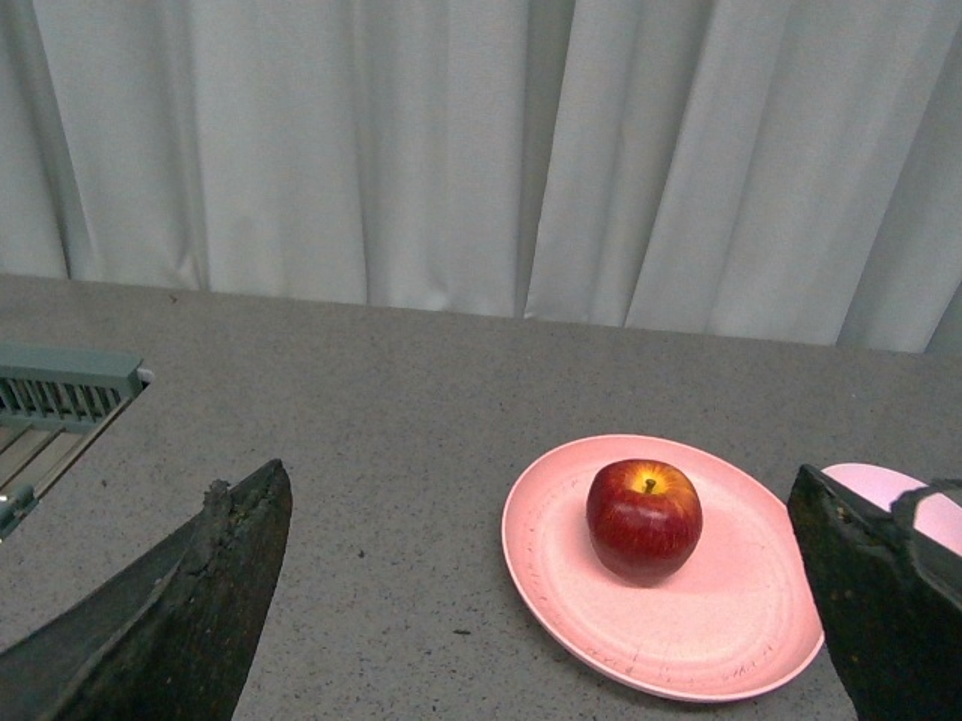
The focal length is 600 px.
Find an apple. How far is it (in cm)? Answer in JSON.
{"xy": [642, 506], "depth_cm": 38.9}
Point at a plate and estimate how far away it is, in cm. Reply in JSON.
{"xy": [729, 630], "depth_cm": 39.6}
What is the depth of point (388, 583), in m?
0.42
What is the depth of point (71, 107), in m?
0.65
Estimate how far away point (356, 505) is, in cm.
47.7
